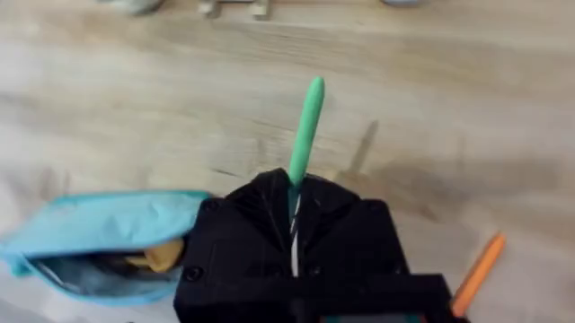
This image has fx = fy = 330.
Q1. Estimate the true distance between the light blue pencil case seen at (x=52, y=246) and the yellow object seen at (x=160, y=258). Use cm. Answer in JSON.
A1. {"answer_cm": 9.9}

